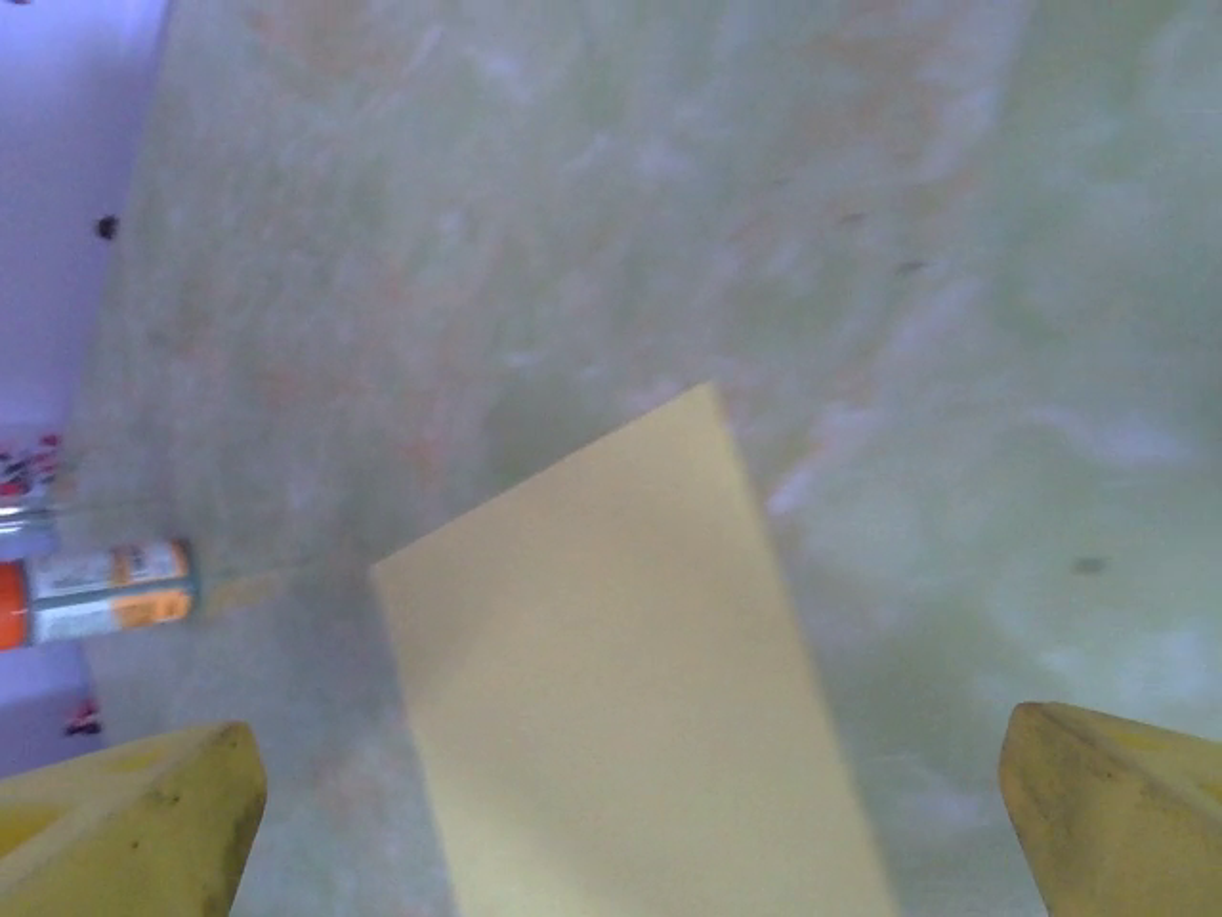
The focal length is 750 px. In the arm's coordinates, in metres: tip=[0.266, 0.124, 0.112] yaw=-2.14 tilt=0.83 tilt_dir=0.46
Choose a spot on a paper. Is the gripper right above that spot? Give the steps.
Paper: pixel (617, 711)
Going straight down, the gripper lands at: (938, 598)
Gap right in the image ≈ -0.099 m
Gap up in the image ≈ -0.050 m
Image right, in the arm's axes = (cos(yaw), sin(yaw)) = (cos(-2.14), sin(-2.14)) = (-0.539, -0.842)
Image up, in the arm's axes = (-sin(yaw), cos(yaw)) = (0.842, -0.539)
Move = gap right × image right + gap up × image up = -0.099 × (-0.539, -0.842) + (-0.050) × (0.842, -0.539) = (0.011, 0.110) m
New position = tip + move = (0.266, 0.124) + (0.011, 0.110) = (0.277, 0.234) m
Length of the move = √(0.011² + 0.110²) = 0.111 m
Lined up (within 0.02 m)? 0.111 ≥ 0.02, so no
